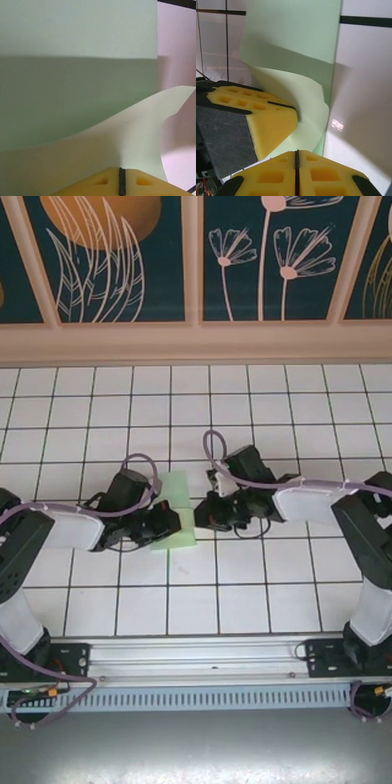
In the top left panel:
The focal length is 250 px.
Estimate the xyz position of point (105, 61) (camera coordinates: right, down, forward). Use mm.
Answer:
(3, -12, 84)

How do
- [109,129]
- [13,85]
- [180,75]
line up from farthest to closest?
1. [180,75]
2. [109,129]
3. [13,85]

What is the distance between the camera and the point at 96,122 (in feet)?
0.281

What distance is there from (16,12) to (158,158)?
0.084m

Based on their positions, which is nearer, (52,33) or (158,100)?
(52,33)

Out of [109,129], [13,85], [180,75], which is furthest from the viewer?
[180,75]

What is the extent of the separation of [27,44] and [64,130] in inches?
1.09

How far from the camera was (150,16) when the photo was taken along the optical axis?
0.094 meters

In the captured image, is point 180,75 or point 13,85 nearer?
point 13,85

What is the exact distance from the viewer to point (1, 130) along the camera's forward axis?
2.59 inches

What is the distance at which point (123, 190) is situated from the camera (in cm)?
7.4

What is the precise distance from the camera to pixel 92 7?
0.251 feet

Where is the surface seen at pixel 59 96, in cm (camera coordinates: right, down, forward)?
(-1.1, 0.0, 7.5)

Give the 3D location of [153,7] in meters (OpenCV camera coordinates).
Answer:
(0.021, -0.035, 0.094)

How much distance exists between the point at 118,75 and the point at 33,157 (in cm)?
3.9

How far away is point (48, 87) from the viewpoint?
7.2cm

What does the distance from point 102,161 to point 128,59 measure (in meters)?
0.038

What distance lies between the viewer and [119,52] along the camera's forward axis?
87 millimetres

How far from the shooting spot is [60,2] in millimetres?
70

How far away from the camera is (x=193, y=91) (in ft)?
0.408

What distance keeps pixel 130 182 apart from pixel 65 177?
0.021 metres

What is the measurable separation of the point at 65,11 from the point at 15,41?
0.017 metres

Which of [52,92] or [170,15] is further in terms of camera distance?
[170,15]
